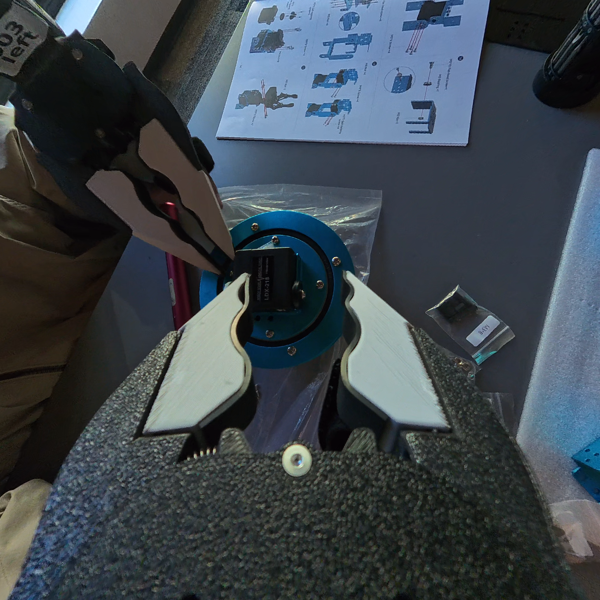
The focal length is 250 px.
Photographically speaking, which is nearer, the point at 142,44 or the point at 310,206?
the point at 310,206

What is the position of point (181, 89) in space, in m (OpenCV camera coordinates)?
(-0.654, -1.159, 1.384)

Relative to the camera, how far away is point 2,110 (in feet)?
0.95

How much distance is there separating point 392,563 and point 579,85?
375 mm

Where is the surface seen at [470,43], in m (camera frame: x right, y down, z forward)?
(0.181, -0.272, 0.267)

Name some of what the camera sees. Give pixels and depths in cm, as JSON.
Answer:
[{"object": "instruction sheet", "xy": [357, 65], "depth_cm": 29.3}, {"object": "servo", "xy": [276, 282], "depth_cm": 16.0}, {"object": "black cylinder", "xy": [568, 65], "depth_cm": 21.7}]

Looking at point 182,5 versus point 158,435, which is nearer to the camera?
point 158,435

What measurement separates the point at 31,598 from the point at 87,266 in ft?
1.28

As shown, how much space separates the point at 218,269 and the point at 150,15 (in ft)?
6.56

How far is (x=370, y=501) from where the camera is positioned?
4.6 centimetres

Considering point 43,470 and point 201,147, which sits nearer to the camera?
point 201,147

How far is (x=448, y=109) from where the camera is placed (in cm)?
26.3

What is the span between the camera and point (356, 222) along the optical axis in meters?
0.26

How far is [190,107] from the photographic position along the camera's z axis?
134.3cm

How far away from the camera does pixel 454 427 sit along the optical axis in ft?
0.20

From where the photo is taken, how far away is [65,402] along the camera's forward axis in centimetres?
29.2

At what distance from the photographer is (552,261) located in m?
0.22

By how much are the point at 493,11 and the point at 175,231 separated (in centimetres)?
40.5
